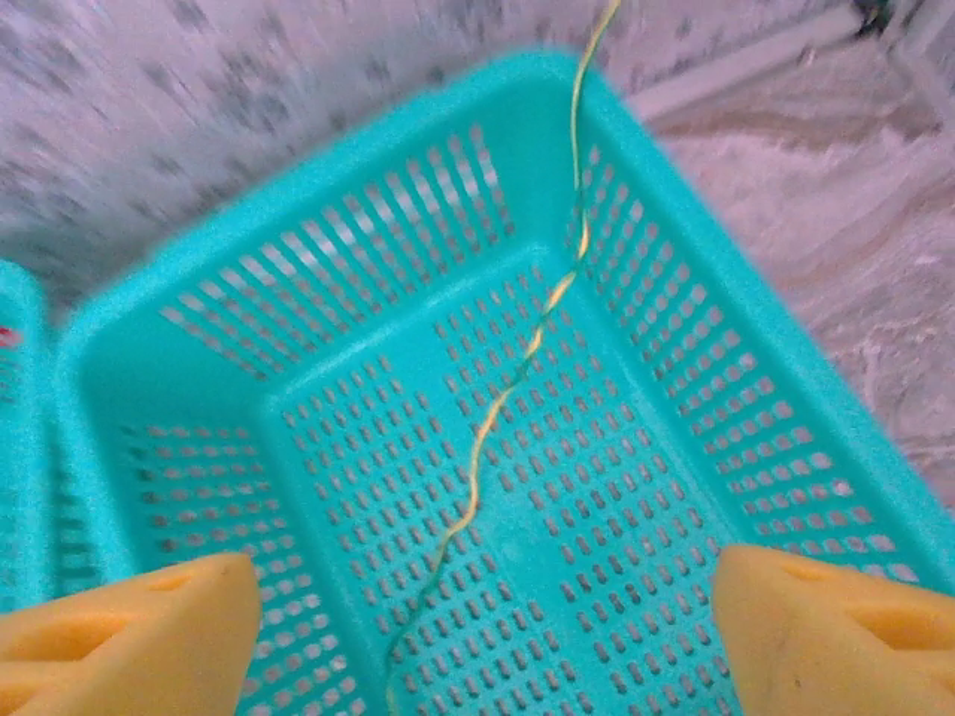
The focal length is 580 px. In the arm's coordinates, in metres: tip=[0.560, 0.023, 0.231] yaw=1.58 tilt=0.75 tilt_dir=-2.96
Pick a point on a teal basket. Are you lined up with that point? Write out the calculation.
Teal basket: at (273, 396)
Where the gripper would land, going straight down: (553, 549)
Offset right in the image ~ -0.154 m
Offset up in the image ~ 0.085 m
Image right, in the arm's axes = (cos(yaw), sin(yaw)) = (cos(1.58), sin(1.58)) = (-0.009, 1.000)
Image up, in the arm's axes = (-sin(yaw), cos(yaw)) = (-1.000, -0.009)
Move = offset right * image right + offset up * image up = -0.154 * (-0.009, 1.000) + 0.085 * (-1.000, -0.009) = (-0.084, -0.155) m
Target = tip + move = (0.560, 0.023) + (-0.084, -0.155) = (0.476, -0.132) m
Distance to move = sqrt((-0.084)**2 + (-0.155)**2) = 0.176 m
Lined up (within 0.02 m)? 0.176 >= 0.02, so no
